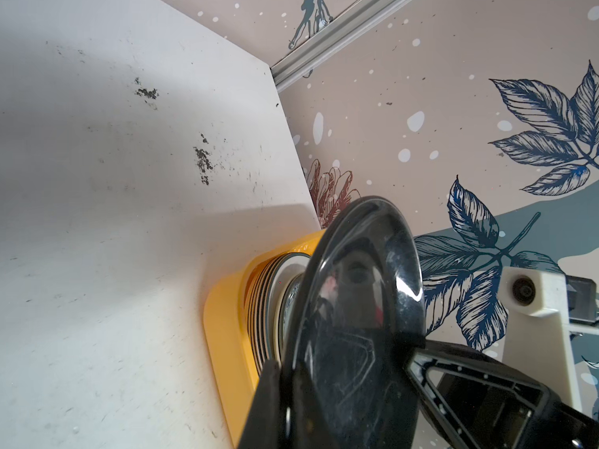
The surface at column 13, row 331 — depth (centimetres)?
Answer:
The surface at column 13, row 331 sits about 15.4 cm away.
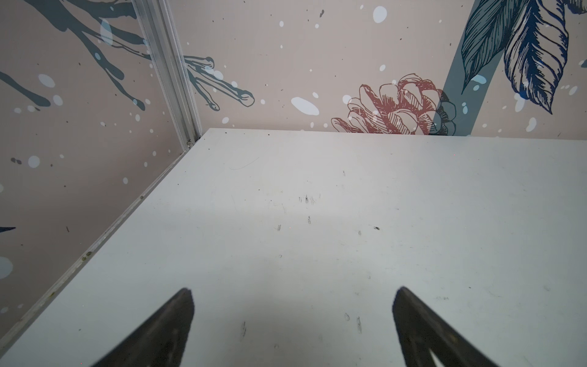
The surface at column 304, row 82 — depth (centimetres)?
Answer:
The surface at column 304, row 82 sits about 43.1 cm away.
